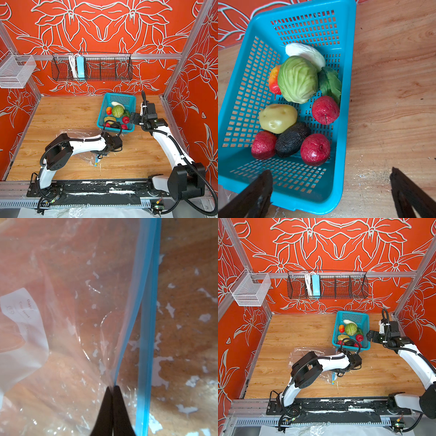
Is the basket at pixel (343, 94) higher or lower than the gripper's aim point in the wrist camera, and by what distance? 16 mm up
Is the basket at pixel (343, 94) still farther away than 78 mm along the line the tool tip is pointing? Yes
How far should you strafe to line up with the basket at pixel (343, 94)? 20 mm to the right
